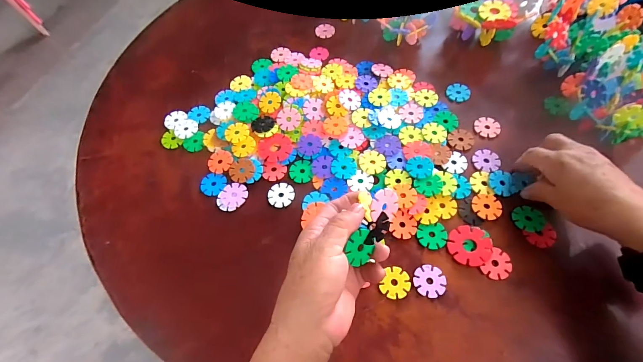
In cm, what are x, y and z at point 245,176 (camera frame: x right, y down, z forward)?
(-9.4, -0.6, 39.7)

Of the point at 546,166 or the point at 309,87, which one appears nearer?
the point at 546,166

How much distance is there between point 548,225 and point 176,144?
0.459 metres

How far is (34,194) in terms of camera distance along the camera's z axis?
3.013 feet

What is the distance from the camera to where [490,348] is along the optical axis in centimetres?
29.7

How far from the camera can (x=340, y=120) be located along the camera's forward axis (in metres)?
0.425

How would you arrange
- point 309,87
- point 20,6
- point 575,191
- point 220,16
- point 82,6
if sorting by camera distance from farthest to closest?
1. point 82,6
2. point 20,6
3. point 220,16
4. point 309,87
5. point 575,191

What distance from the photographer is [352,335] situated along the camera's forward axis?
1.012ft

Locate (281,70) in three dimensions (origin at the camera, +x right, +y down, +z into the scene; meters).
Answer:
(-0.059, -0.162, 0.469)

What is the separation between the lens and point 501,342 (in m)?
0.299

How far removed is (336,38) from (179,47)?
253 mm

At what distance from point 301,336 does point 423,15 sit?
0.477 metres

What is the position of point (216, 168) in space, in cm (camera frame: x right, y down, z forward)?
(-13.2, -1.6, 40.5)

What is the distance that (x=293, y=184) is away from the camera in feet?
1.289

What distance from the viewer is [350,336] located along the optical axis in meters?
0.308

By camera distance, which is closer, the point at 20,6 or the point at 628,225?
the point at 628,225

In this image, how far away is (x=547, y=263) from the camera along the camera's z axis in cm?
33.0

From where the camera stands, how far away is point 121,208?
38.6 centimetres

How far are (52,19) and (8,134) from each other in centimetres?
56.8

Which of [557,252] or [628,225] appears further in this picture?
[557,252]

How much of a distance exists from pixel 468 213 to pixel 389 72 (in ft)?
0.763

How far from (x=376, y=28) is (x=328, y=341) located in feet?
1.542

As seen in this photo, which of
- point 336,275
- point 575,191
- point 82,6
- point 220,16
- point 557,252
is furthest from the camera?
point 82,6
